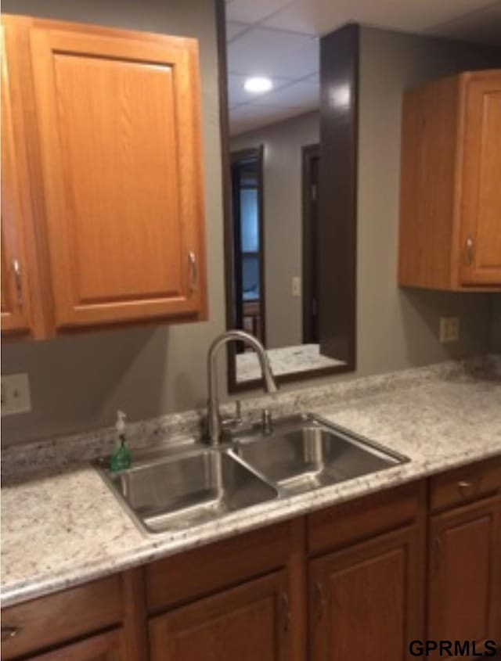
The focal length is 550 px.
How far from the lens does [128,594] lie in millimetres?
1315

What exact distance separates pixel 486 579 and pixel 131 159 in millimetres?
1804

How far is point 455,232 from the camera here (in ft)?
6.88

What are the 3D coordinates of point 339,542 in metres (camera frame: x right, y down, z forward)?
(0.26, 0.62, 1.61)

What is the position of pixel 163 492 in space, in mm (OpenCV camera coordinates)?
(-278, 521, 1784)

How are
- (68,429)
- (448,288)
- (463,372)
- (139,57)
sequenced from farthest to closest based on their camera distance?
(463,372) > (448,288) > (68,429) > (139,57)

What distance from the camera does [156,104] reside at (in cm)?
141

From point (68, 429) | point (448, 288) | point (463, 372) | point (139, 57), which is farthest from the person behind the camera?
point (463, 372)

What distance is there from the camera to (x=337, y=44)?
2182 mm

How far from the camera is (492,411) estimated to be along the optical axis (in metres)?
2.13

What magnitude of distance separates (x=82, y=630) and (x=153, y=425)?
2.36 feet

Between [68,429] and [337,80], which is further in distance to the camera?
[337,80]

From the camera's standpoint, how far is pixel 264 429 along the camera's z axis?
200cm

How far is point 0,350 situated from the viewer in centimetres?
150

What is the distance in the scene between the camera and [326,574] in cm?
161

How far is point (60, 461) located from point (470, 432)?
1371mm

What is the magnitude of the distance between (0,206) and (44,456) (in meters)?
0.82

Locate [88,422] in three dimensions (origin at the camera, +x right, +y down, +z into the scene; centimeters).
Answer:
(-52, 30, 179)

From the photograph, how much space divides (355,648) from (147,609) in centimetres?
73

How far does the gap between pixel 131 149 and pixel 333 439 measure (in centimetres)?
118

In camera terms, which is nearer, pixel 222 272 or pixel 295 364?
pixel 222 272

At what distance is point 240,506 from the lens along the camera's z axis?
1.71 metres

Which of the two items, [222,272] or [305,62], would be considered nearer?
[222,272]
